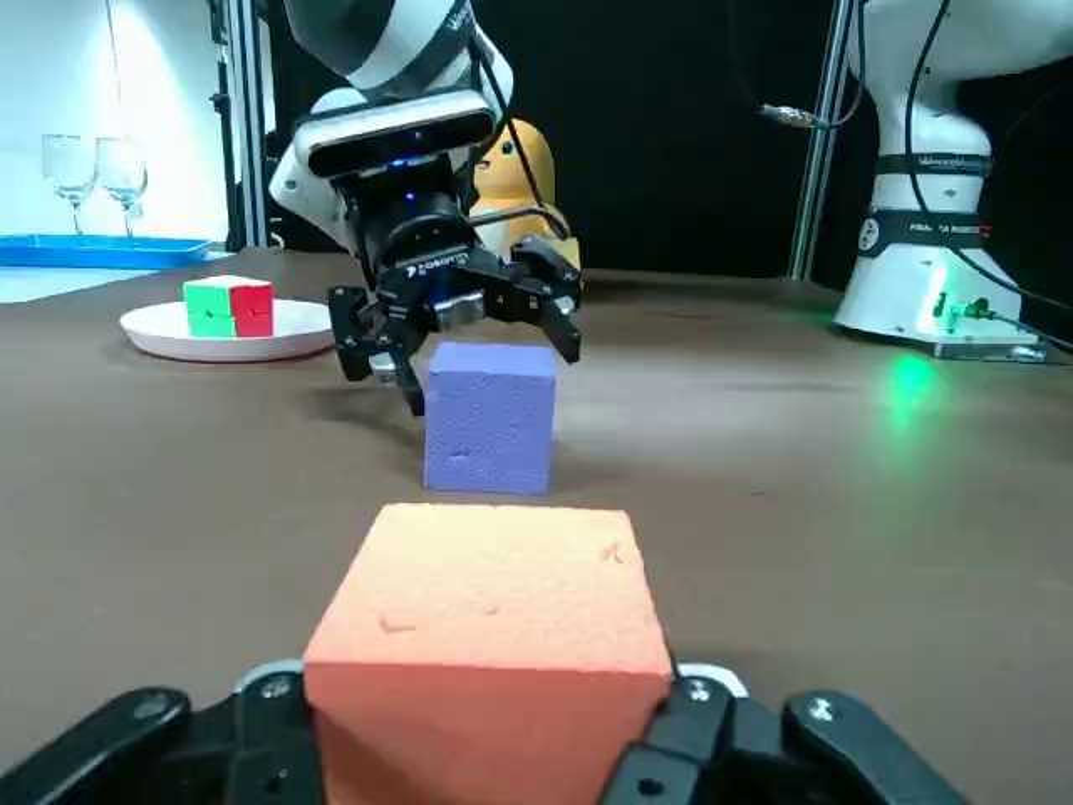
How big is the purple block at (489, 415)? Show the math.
Real size ~ 7.5 cm
Edges: (486, 492), (492, 345)
Size in pixels = sqrt((492 - 486)**2 + (492 - 345)**2) = 147 px
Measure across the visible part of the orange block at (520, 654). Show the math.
Real size ~ 5.7 cm
Edges: (305, 654), (666, 654)
Size in pixels = 666 - 305 = 361 px
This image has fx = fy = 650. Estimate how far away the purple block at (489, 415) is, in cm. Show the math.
Distance from the camera = focal length * real size / size in pixels = 650 * 7.5 / 147 = 33.2 cm
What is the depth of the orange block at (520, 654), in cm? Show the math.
Distance from the camera = focal length * real size / size in pixels = 650 * 5.7 / 361 = 10.3 cm
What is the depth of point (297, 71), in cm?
129.1
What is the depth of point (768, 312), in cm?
94.6
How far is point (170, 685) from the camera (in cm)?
18.3
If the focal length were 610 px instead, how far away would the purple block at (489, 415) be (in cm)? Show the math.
Distance from the camera = focal length * real size / size in pixels = 610 * 7.5 / 147 = 31.1 cm
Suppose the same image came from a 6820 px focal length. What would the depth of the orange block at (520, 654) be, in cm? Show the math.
Distance from the camera = focal length * real size / size in pixels = 6820 * 5.7 / 361 = 107.7 cm
